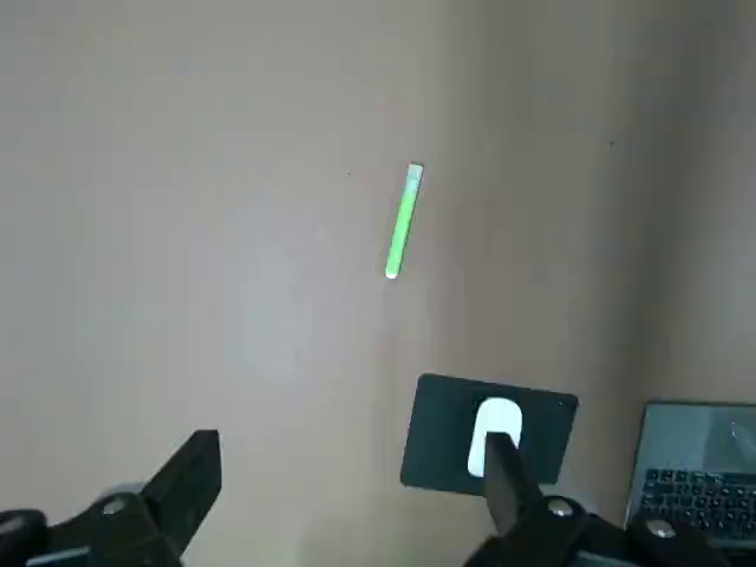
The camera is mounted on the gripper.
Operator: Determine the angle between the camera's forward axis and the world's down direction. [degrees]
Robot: 11
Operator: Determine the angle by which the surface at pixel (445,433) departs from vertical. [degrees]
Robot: 89
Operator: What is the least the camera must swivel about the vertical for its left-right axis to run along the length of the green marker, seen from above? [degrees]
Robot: 78
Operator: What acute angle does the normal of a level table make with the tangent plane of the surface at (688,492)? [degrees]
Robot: 90
